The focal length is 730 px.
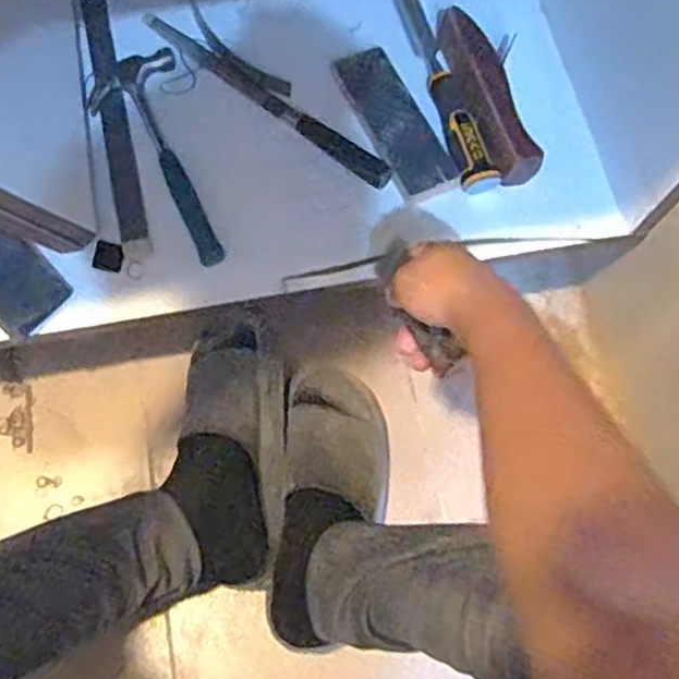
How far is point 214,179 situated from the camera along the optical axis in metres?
0.72

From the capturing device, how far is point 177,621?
753 millimetres

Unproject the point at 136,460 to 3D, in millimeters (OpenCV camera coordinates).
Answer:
(-226, 134, 796)

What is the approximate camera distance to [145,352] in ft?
2.70

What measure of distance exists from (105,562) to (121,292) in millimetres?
247

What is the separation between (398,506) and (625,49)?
53.4 centimetres

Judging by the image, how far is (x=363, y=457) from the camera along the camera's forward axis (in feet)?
2.49

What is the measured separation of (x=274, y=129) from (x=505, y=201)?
247 mm

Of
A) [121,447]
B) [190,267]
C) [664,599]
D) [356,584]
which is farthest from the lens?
[121,447]

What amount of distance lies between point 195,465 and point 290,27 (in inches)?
19.00

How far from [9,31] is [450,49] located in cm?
45.7

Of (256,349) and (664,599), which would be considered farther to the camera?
(256,349)

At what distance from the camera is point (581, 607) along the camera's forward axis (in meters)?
0.31

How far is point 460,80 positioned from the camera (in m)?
0.76

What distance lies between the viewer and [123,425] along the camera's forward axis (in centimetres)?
80.7

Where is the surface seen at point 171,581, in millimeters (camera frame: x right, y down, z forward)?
(-154, 220, 660)

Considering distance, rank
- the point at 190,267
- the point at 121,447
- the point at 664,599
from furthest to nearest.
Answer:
the point at 121,447
the point at 190,267
the point at 664,599

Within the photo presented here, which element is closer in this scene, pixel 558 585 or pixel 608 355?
pixel 558 585

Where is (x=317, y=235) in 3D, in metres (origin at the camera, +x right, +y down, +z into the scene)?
(-0.023, -0.100, 0.704)

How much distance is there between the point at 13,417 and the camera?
808 millimetres

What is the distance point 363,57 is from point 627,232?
32.8cm

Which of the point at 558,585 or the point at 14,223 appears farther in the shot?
the point at 14,223

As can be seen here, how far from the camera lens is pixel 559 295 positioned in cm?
88.2
